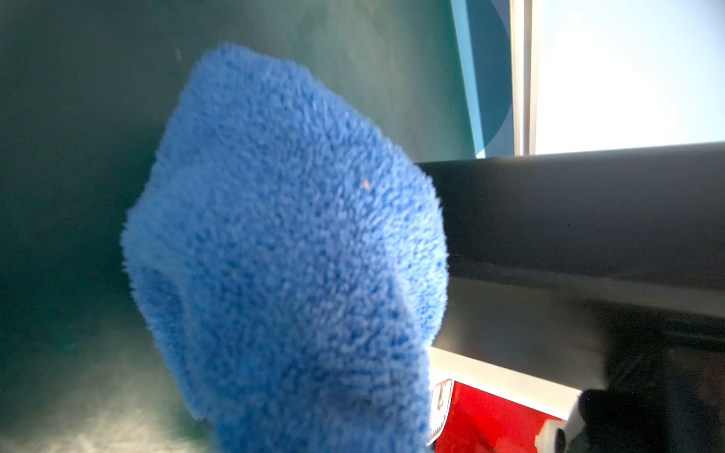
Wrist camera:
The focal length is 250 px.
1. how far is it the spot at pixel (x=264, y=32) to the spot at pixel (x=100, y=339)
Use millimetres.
130 millimetres
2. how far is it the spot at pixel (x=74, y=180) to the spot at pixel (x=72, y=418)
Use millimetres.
69 millimetres
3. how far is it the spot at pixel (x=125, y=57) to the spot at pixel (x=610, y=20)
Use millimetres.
436 millimetres
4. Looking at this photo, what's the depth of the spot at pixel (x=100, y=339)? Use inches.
3.2 inches
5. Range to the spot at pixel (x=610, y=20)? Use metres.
0.279 metres
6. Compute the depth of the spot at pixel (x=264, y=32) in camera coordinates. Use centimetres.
11.6 centimetres
